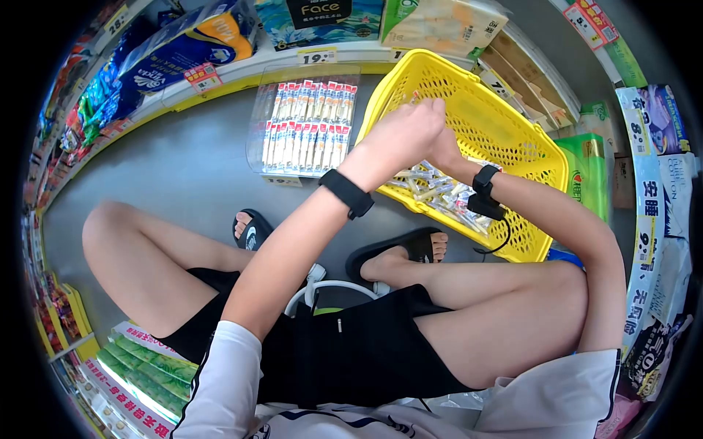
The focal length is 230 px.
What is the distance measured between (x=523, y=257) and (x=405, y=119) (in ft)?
1.36

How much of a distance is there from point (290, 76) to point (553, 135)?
0.85 meters

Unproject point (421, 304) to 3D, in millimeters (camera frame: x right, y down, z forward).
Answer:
(92, 123, 340)

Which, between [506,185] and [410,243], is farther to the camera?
[410,243]

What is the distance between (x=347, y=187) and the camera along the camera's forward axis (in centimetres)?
23.0

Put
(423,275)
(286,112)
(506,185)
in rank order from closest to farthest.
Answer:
(506,185) < (423,275) < (286,112)

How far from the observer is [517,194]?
0.26m

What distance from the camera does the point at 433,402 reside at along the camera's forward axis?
601 mm

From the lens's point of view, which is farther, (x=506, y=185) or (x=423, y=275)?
(x=423, y=275)

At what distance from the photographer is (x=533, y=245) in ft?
1.35

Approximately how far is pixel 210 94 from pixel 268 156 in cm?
36.8

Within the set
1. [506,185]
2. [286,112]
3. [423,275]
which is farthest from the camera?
[286,112]

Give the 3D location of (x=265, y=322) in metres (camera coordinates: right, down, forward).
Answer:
(-0.117, 0.111, 0.233)

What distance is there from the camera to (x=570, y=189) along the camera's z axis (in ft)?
1.22

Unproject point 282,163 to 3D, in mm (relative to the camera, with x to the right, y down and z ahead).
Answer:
(-210, -165, 534)

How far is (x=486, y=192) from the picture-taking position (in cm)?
30.3

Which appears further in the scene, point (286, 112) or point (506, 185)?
point (286, 112)

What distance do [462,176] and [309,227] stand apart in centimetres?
25.1

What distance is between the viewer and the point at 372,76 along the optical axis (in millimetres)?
450

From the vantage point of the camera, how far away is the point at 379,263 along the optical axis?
1.738 ft

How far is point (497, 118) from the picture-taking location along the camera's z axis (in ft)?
1.33

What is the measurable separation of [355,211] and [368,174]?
4.2 centimetres

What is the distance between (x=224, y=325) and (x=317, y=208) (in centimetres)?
17.5
